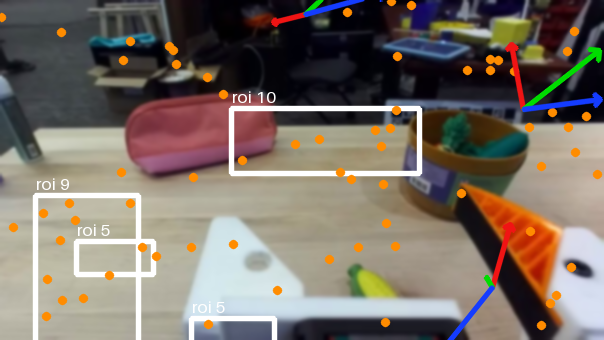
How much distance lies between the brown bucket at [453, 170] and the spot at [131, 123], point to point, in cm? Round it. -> 45 cm
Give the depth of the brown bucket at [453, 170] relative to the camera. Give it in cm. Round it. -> 40 cm
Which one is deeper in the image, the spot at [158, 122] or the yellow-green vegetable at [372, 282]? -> The spot at [158, 122]
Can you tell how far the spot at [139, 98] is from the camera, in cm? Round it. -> 306 cm
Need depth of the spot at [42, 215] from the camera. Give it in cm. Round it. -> 45 cm
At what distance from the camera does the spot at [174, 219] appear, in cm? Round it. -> 44 cm
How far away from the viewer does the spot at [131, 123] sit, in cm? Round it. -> 51 cm
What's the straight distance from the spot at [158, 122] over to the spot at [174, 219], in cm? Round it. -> 17 cm
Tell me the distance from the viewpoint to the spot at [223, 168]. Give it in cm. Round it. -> 55 cm
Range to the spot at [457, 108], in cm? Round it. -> 161 cm
